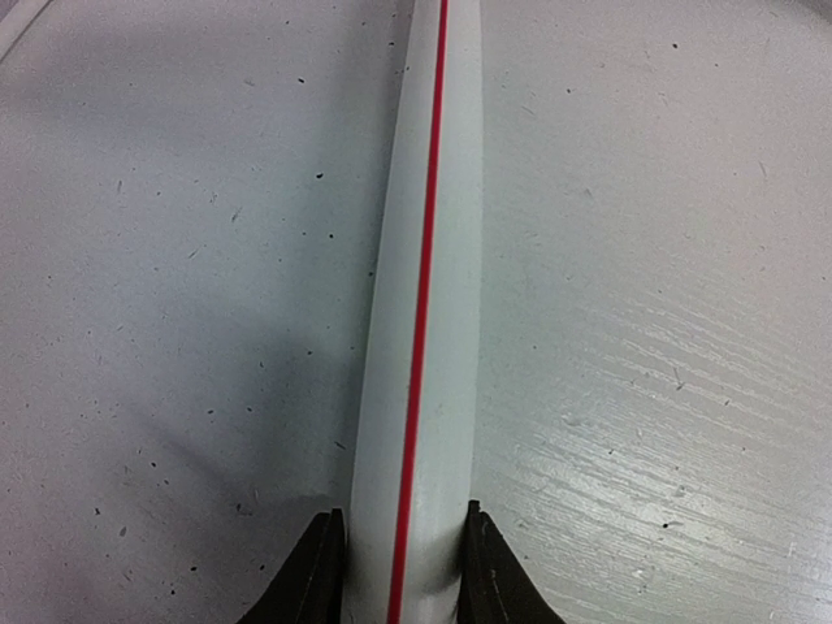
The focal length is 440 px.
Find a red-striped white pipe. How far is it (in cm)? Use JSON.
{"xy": [411, 480], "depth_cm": 9.2}
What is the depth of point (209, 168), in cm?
14.2
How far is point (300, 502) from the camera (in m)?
0.102
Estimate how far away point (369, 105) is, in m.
0.143
